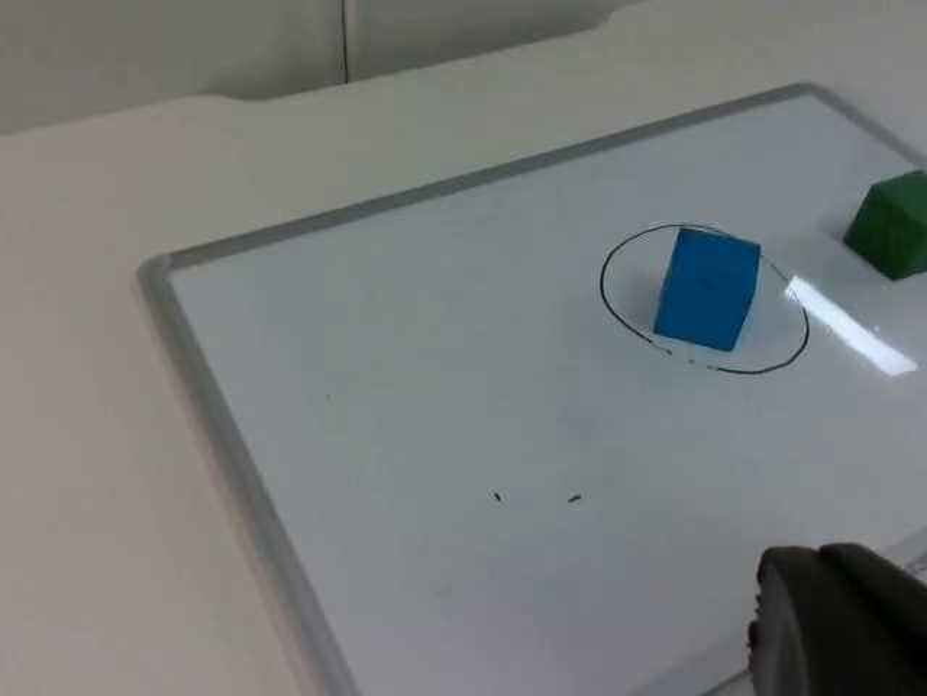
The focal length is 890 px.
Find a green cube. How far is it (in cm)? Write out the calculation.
Position in the image: (887, 235)
Opposite edges: (885, 181), (885, 274)
Span in the image = 274 - 181 = 93 px
Actual span ≈ 6.1 cm
Depth = focal length × actual span / span in the image = 890 × 6.1 / 93 = 58.4 cm
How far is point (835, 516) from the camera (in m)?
0.469
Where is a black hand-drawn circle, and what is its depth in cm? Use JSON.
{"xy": [668, 351], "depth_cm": 54.6}
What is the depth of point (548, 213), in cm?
63.5
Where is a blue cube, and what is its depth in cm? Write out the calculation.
Position in the image: (710, 283)
Opposite edges: (695, 342), (722, 235)
Span in the image = √((722 - 695)² + (342 - 235)²) = 110 px
Actual span ≈ 6.6 cm
Depth = focal length × actual span / span in the image = 890 × 6.6 / 110 = 53.4 cm
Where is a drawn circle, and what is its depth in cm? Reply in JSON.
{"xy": [777, 329], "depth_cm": 56.5}
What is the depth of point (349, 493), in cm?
46.2
